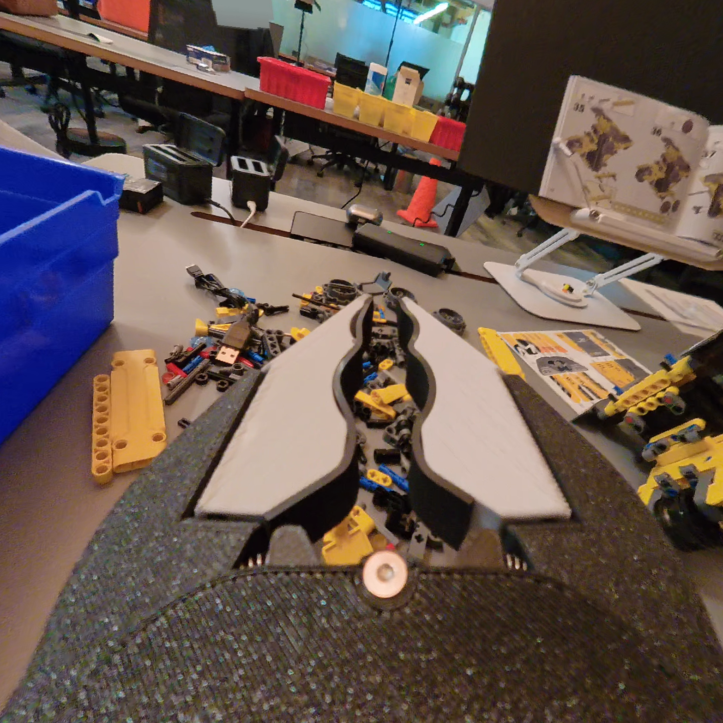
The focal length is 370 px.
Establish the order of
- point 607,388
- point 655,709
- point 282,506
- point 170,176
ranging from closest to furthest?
point 655,709, point 282,506, point 607,388, point 170,176

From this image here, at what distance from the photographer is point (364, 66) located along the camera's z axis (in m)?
3.468

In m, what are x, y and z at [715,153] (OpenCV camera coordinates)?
(0.416, -0.245, 0.387)

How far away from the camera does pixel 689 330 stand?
59.8 cm

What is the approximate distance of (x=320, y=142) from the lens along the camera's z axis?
1.587 metres

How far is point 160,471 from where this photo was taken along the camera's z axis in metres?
0.075

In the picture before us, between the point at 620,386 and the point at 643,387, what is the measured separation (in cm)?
13.6

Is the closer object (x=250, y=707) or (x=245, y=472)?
(x=250, y=707)

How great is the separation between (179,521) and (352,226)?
22.10 inches

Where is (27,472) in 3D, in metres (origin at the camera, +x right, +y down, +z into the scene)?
(-0.155, 0.051, 0.193)

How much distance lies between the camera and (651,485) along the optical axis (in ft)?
0.820

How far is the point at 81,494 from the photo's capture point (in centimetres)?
19.0

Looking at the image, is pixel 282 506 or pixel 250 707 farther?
pixel 282 506

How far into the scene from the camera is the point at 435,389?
90 millimetres

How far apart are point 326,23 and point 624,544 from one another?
6535mm

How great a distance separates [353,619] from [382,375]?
0.256 m

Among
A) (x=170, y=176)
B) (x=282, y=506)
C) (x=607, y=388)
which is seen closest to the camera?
(x=282, y=506)

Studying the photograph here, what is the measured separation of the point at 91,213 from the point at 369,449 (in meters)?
0.206

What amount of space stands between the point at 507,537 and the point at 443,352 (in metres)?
0.051

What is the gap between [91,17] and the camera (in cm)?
314.4

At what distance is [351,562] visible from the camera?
0.185 metres

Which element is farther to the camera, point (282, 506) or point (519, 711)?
point (282, 506)

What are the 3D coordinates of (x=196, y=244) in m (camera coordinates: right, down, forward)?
(-0.173, -0.127, 0.405)
